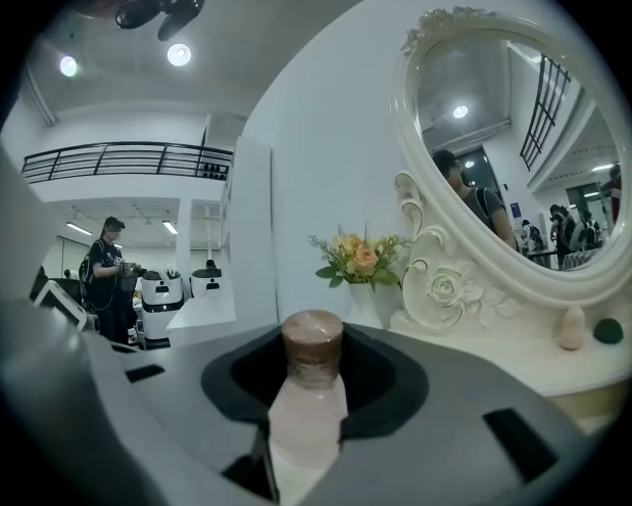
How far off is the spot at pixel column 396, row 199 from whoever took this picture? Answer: 0.32 m
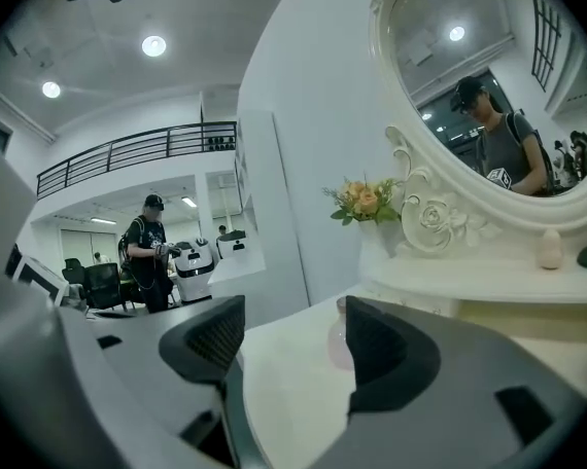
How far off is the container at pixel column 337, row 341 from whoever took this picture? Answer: 0.21 m
